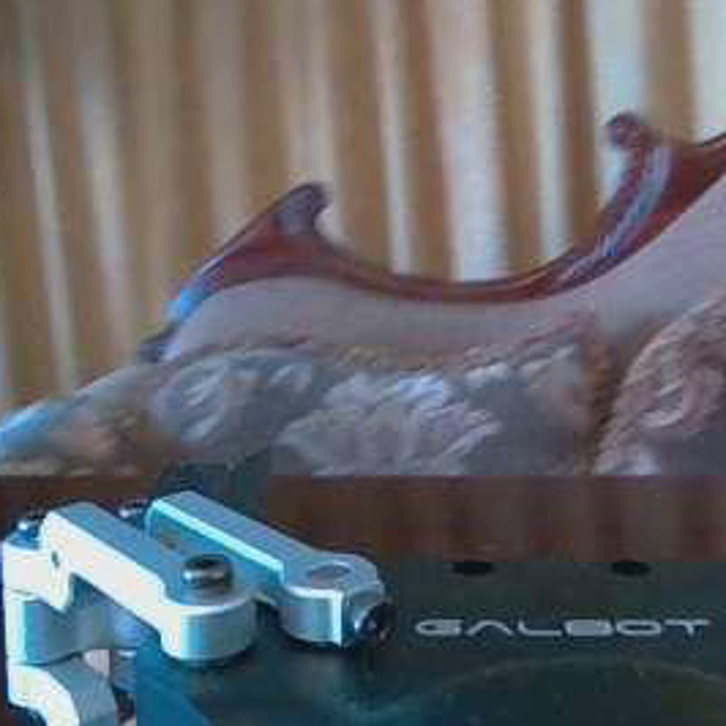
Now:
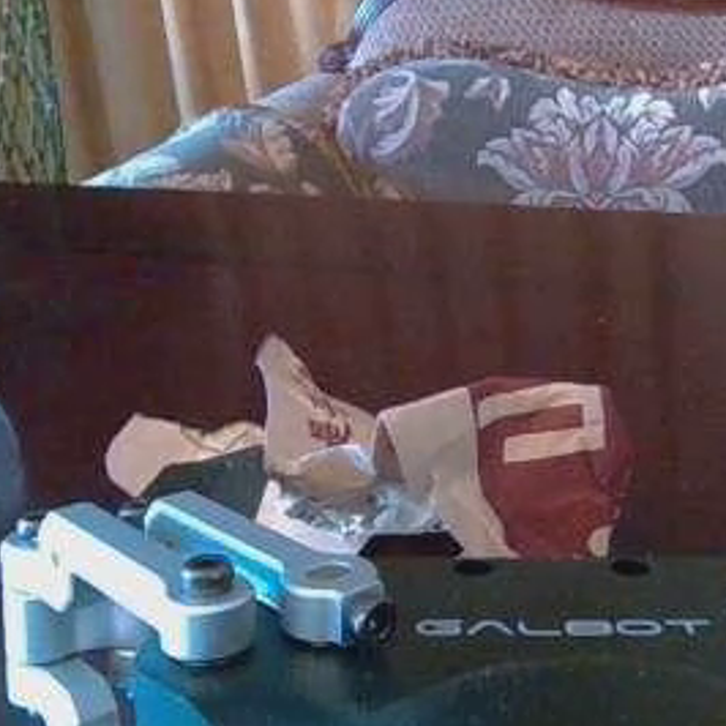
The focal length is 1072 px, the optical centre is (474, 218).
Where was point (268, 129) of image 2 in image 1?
[89, 418]
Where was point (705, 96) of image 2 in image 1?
[477, 377]
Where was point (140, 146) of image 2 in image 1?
out of view
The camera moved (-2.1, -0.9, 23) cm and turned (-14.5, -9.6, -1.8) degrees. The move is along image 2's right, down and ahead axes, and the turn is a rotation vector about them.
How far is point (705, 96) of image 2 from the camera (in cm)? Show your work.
Same point in image 1: (477, 377)
Lens distortion: small
Corrected for the turn = (477, 377) rotated by (14.5, 9.6, 1.8) degrees = (658, 107)
Disparity in x = 658 - 705 = -47 px
Pixels from centre = 658 - 474 = 184 px
Depth = (focal length * move right - pixels from centre * move ahead) / disparity = (1072 * (-2.1) - 184 * 23) / (-47) = (-2251.2 - 4232) / (-47) = -6483.2 / (-47) = 137.9 cm
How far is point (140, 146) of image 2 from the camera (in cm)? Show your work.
Same point in image 1: out of view, so can't triangulate
Depth ~ 264.3 cm
